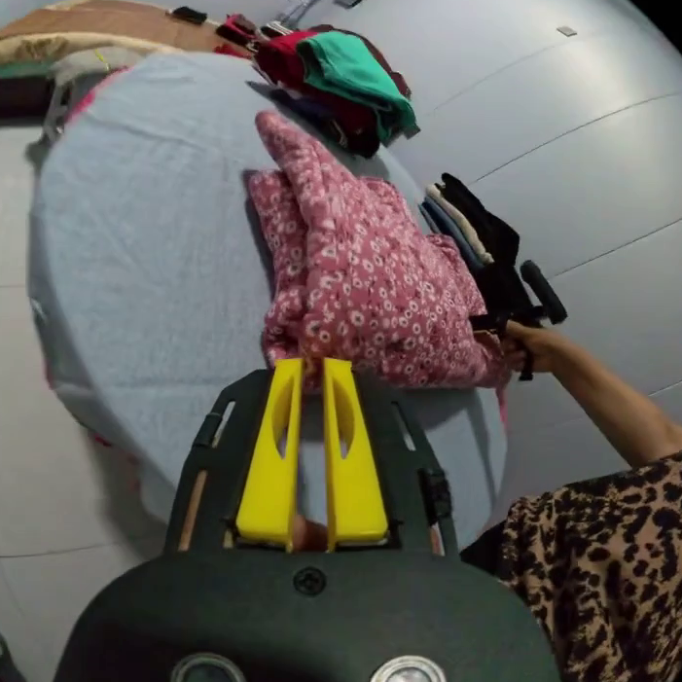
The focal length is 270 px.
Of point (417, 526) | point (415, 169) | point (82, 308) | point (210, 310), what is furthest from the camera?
point (415, 169)

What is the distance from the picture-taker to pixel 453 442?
1.552ft

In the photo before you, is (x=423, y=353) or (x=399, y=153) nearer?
(x=423, y=353)

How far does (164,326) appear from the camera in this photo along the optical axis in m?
0.18

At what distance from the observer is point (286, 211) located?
0.26 m

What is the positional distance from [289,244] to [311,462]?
0.21 metres

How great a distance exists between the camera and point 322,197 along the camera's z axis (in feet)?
0.80

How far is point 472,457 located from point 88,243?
0.69 meters

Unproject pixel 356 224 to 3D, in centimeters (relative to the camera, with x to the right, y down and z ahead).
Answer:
(1.7, -11.7, 26.5)

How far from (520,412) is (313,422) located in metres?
1.21

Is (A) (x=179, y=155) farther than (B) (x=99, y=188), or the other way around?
(A) (x=179, y=155)

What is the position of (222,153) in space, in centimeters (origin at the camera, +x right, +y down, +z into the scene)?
(-14.9, -25.6, 30.0)

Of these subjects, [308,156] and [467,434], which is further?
[467,434]

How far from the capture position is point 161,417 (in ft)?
0.53

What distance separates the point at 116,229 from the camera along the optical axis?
17.0cm

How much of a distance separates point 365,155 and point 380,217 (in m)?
0.48

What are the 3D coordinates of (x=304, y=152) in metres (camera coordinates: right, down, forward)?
(-0.035, -0.207, 0.262)

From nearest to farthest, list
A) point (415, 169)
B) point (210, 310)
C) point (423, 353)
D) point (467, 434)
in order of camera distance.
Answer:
point (210, 310) < point (423, 353) < point (467, 434) < point (415, 169)

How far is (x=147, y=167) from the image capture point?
0.21 meters

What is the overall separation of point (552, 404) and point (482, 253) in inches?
28.52

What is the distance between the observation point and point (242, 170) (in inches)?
12.43

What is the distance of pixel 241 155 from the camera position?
1.071ft

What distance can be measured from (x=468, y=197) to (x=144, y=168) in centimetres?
98.4
